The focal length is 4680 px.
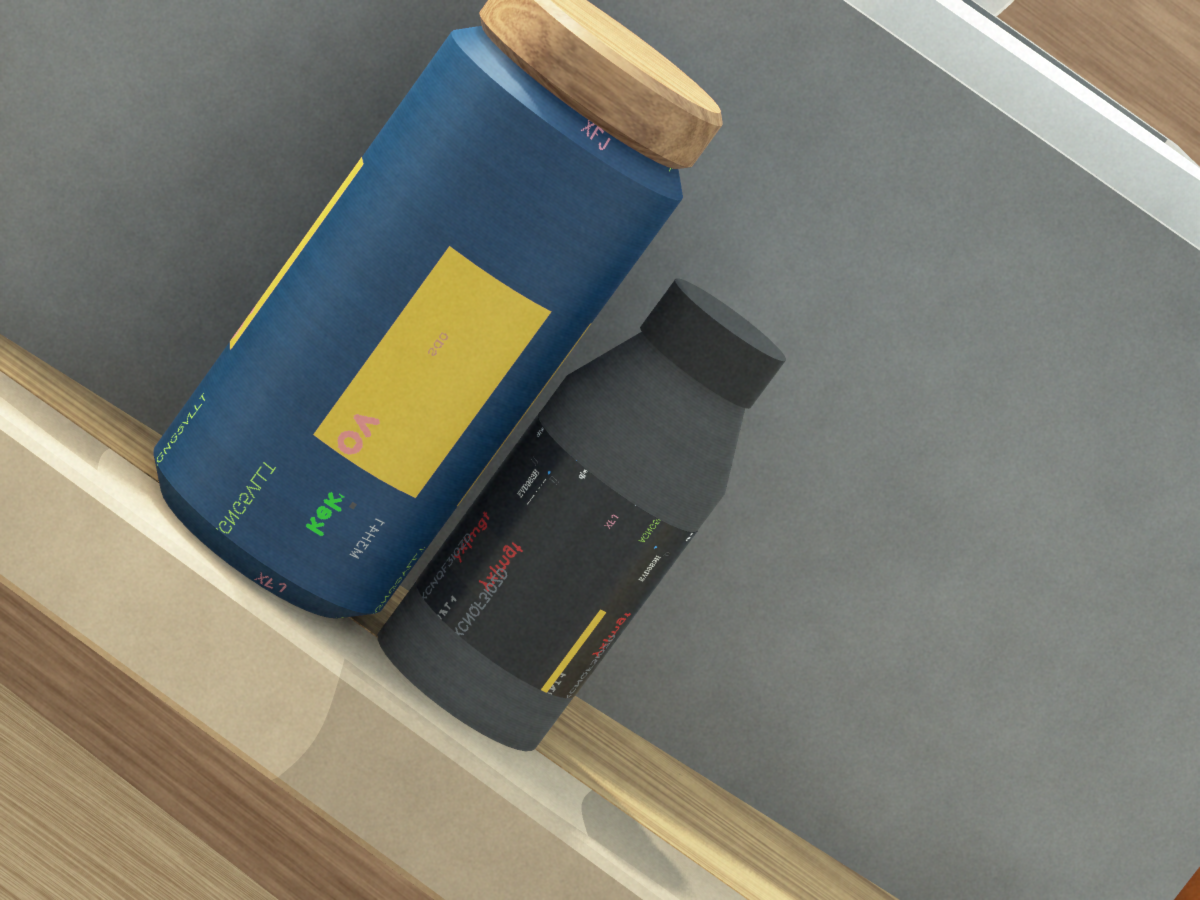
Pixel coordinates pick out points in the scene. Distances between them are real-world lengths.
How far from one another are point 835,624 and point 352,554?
151 millimetres

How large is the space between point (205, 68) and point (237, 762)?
2.84 metres

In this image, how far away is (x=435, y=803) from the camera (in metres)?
1.00

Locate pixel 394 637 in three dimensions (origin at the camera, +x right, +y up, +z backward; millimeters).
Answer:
(-45, -41, -1026)

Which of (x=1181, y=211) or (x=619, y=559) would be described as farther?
(x=1181, y=211)

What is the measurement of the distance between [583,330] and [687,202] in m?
0.07

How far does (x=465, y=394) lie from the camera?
997 mm

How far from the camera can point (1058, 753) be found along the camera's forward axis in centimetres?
112.7

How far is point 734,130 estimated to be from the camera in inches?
41.90

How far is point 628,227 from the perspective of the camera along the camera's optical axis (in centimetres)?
99.5

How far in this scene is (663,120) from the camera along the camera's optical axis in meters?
0.99

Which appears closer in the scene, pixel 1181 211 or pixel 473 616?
pixel 473 616

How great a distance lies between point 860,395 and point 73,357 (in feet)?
0.60

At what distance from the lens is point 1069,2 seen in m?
3.67

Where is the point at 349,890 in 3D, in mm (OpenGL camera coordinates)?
(-206, -362, -3843)

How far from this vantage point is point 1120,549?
1.11 m

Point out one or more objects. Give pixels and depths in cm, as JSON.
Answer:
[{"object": "jar", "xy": [433, 302], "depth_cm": 98.8}]

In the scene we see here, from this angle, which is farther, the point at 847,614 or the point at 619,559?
the point at 847,614
